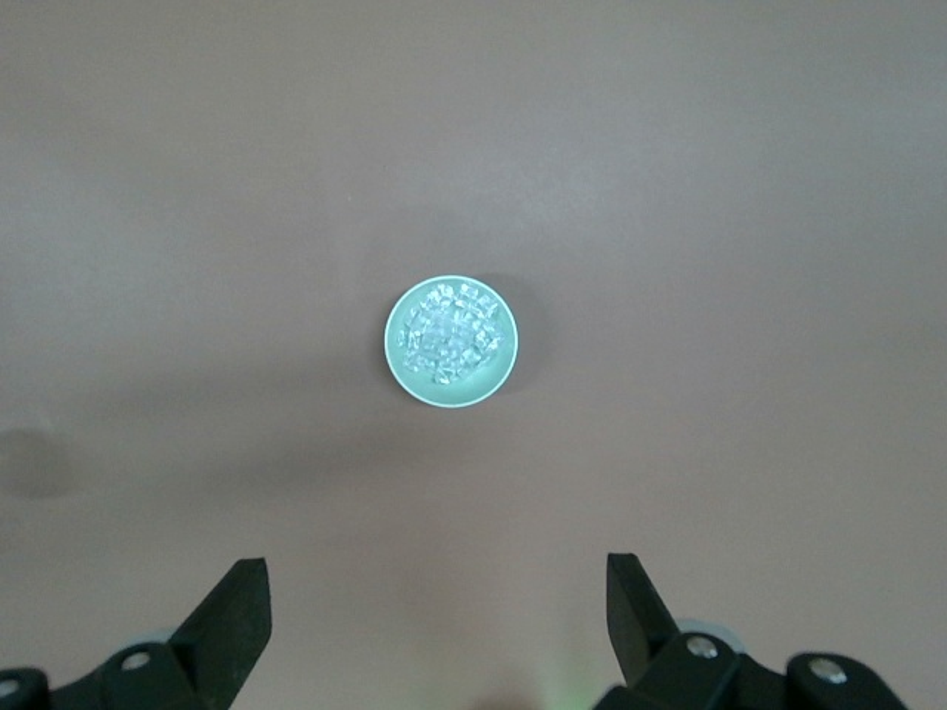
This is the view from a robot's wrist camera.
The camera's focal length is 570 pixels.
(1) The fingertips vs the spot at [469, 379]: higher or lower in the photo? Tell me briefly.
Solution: In the photo, the fingertips appear lower than the spot at [469, 379].
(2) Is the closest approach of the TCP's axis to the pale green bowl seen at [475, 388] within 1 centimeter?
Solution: No.
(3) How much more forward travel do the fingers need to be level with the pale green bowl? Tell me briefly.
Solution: Roughly 44.6 centimeters.
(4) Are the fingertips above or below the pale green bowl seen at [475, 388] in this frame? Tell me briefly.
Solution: The fingertips appear below the pale green bowl seen at [475, 388] in the frame.
